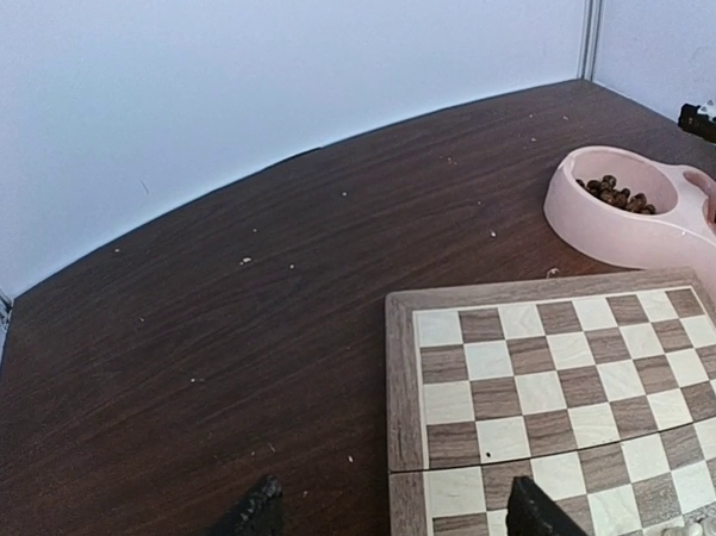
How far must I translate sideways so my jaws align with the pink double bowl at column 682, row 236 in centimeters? Right 26.9 cm
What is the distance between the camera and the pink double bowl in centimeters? 30.7 cm
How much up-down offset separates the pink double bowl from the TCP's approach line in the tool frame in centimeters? Up 0.7 cm
